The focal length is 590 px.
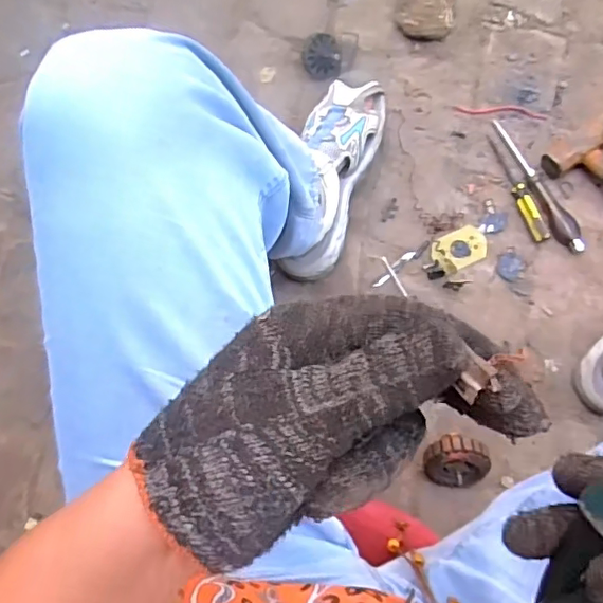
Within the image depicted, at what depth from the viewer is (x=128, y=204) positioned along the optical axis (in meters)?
0.30

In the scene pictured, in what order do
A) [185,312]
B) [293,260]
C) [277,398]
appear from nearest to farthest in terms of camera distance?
[277,398] < [185,312] < [293,260]

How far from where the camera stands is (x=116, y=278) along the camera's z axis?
308 millimetres

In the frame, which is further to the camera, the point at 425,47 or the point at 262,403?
the point at 425,47

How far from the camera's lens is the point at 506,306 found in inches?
31.43

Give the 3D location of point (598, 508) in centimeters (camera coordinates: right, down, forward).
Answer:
(10.9, 7.6, 21.7)

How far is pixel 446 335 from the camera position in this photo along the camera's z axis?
0.19m

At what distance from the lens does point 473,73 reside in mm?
825

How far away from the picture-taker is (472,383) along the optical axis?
19.3cm

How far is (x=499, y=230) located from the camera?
2.589 feet

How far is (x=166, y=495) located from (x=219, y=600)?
0.19 metres

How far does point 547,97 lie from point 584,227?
189 millimetres

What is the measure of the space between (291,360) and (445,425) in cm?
61.0

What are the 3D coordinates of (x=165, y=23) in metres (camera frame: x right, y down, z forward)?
(-0.189, -0.385, 0.819)

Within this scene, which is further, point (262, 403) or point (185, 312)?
point (185, 312)

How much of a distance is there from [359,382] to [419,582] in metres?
0.33

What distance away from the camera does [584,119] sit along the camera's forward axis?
819 millimetres

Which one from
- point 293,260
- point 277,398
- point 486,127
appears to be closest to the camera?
point 277,398

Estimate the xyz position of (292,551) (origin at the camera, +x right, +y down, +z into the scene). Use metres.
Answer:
(-0.006, 0.179, 0.423)

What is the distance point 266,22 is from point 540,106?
40.0 centimetres

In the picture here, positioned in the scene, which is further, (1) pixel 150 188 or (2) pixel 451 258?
(2) pixel 451 258

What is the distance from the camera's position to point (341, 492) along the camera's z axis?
0.658 feet

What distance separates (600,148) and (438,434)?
0.44m
